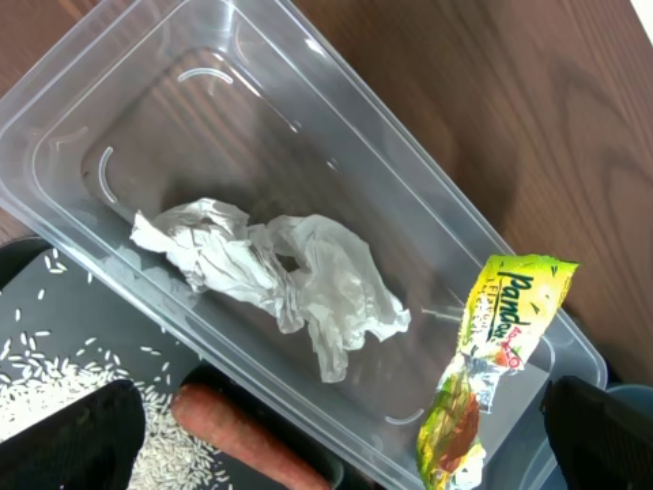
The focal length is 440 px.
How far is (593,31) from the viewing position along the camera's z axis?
1.158 ft

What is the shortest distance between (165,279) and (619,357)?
0.402m

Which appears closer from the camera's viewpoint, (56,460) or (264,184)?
(56,460)

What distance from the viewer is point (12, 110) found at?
0.513 ft

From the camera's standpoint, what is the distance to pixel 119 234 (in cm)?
25.3

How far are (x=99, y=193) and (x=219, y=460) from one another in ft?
0.596

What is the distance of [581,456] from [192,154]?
9.63 inches

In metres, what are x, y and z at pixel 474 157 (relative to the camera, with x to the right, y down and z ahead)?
(0.111, -0.066, 0.329)

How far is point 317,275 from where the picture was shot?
0.273 metres

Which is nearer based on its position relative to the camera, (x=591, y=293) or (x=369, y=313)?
(x=369, y=313)

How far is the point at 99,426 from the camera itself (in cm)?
8.0

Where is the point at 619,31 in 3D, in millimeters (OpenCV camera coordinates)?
(247, -179, 361)

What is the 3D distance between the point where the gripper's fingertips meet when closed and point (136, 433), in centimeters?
4.3

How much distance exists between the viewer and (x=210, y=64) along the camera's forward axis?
26.4 cm

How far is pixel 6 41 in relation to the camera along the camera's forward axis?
9.19 inches

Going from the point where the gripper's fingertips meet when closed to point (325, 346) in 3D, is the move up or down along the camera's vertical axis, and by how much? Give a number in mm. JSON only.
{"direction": "down", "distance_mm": 28}

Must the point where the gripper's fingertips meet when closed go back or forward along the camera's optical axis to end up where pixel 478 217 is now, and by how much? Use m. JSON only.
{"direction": "forward", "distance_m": 0.125}

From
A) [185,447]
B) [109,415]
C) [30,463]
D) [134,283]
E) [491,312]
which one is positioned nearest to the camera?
[30,463]

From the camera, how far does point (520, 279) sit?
0.739 feet

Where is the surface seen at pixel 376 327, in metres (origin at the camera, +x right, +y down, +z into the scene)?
(0.033, 0.054, 0.288)

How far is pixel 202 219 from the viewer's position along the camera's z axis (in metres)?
0.237

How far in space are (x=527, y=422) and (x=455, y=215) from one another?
0.173 metres

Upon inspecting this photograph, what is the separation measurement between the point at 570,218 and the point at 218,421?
1.033ft

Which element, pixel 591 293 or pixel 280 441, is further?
pixel 591 293

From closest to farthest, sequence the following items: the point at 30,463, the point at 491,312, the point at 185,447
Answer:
1. the point at 30,463
2. the point at 491,312
3. the point at 185,447

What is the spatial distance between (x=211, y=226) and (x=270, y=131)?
0.081m

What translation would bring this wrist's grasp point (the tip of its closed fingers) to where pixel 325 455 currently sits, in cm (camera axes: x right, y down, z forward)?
(-0.3, 11.1, 20.8)
